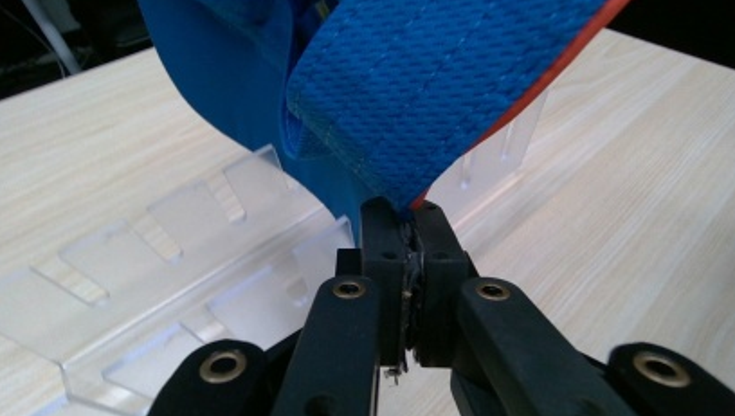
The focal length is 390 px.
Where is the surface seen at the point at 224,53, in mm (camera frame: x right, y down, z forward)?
(-58, -63, 157)

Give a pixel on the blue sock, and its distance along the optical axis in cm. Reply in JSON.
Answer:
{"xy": [417, 94], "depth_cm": 8.6}

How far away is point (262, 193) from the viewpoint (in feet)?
0.720

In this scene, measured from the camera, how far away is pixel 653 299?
0.718ft

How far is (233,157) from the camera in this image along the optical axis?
30.5cm

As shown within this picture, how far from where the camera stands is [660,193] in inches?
10.70

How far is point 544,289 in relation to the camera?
0.739 feet

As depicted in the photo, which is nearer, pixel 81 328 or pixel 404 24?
pixel 404 24

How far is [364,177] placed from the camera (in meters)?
0.098

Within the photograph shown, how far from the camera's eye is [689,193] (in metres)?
0.271

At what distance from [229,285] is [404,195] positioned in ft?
0.561

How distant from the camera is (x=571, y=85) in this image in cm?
36.4

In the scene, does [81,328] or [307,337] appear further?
[81,328]

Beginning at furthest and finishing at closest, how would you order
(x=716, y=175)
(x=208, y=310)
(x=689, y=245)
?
(x=716, y=175)
(x=689, y=245)
(x=208, y=310)

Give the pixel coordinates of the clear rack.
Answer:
(166, 265)

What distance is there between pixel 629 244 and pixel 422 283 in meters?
0.223

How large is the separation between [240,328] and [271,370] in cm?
11.4

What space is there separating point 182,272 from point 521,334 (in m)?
0.207

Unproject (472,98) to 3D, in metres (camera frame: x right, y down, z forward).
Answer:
(0.022, -0.023, 0.082)
